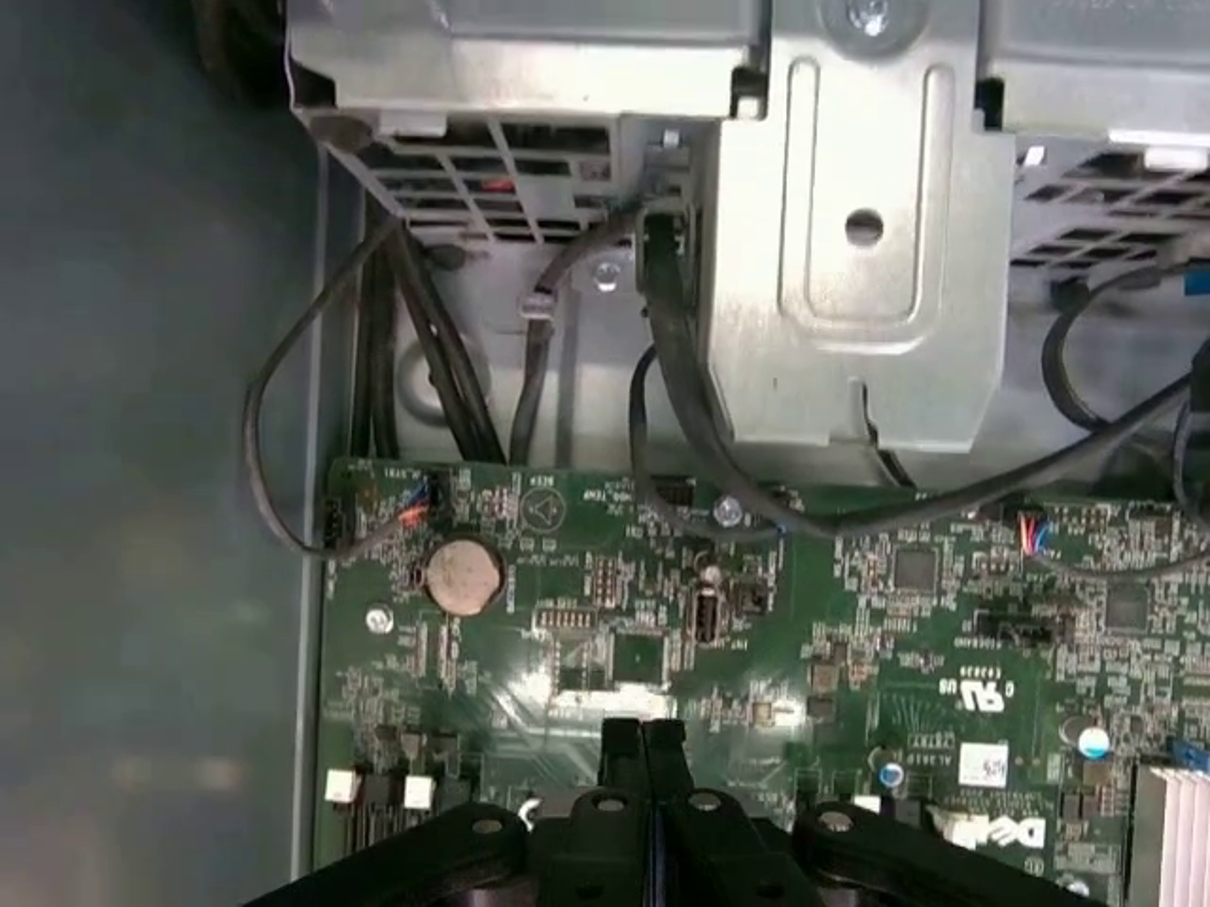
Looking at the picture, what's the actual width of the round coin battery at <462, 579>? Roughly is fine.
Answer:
2 cm
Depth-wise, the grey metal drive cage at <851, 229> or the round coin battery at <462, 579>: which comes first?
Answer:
the grey metal drive cage
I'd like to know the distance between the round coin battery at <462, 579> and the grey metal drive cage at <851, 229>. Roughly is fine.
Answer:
13 cm
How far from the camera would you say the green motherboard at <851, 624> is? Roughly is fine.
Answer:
20 cm
